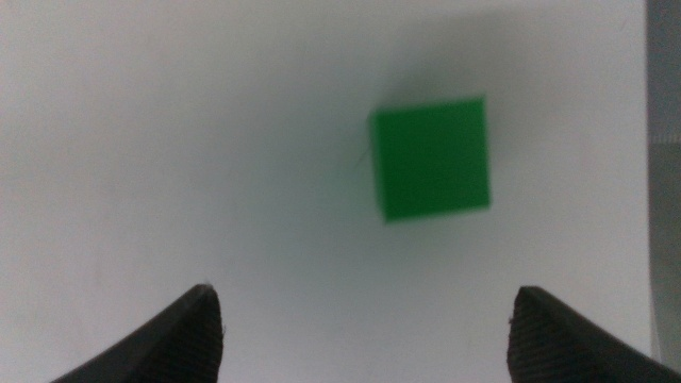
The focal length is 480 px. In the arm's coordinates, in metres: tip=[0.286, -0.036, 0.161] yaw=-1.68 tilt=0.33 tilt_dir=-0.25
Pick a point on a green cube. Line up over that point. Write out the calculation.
Green cube: at (431, 157)
Going straight down, the gripper lands at: (338, 245)
Error right in the picture ≈ 0.039 m
Error up in the picture ≈ 0.046 m
Picture right, in the arm's axes = (cos(yaw), sin(yaw)) = (cos(-1.68), sin(-1.68)) = (-0.109, -0.994)
Picture up, in the arm's axes = (-sin(yaw), cos(yaw)) = (0.994, -0.109)
Move = error right * picture right + error up * picture up = 0.039 * (-0.109, -0.994) + 0.046 * (0.994, -0.109) = (0.041, -0.044) m
New position = tip + move = (0.286, -0.036) + (0.041, -0.044) = (0.327, -0.080) m
Distance to move = sqrt(0.041^2 + (-0.044)^2) = 0.060 m
Lined up before moving (within 0.02 m)? 0.060 >= 0.02, so no
